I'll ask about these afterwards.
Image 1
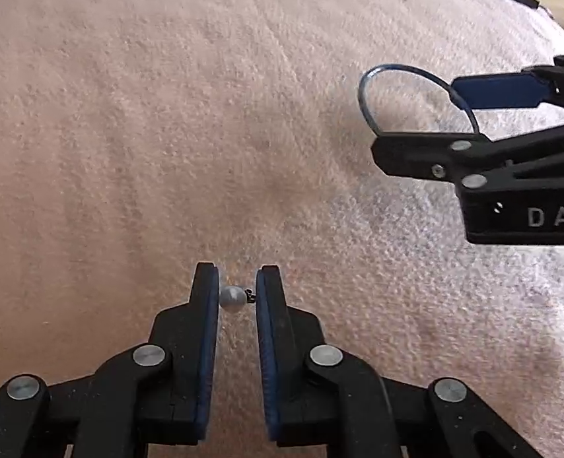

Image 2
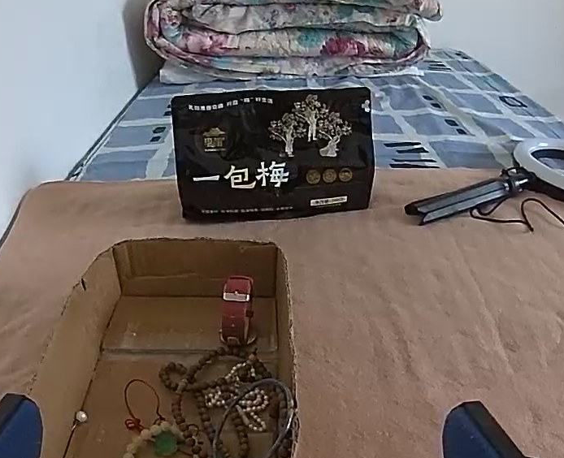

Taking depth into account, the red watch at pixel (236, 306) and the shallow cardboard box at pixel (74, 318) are 0.136 m apart.
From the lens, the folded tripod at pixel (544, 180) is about 0.663 m away.
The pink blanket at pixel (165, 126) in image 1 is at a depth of 0.175 m.
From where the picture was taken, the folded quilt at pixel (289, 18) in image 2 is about 1.176 m away.
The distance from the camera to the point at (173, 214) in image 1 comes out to 0.156 m.
